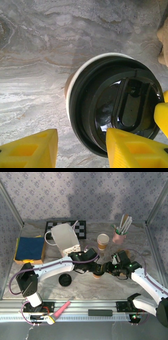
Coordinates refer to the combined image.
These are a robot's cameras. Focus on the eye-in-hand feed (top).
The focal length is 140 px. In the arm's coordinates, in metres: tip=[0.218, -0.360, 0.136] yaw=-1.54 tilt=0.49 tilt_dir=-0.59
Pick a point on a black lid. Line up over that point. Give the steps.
Black lid: at (105, 105)
Going straight down, the gripper lands at: (75, 128)
Offset right in the image ≈ 0.022 m
Offset up in the image ≈ 0.018 m
Image right, in the arm's axes = (cos(yaw), sin(yaw)) = (cos(-1.54), sin(-1.54)) = (0.031, -1.000)
Image up, in the arm's axes = (-sin(yaw), cos(yaw)) = (1.000, 0.031)
Move = offset right × image right + offset up × image up = 0.022 × (0.031, -1.000) + 0.018 × (1.000, 0.031) = (0.019, -0.021) m
New position = tip + move = (0.218, -0.360) + (0.019, -0.021) = (0.237, -0.381) m
Distance to move = √(0.019² + (-0.021)²) = 0.028 m
Lined up before the move (within 0.02 m)? 0.028 ≥ 0.02, so no
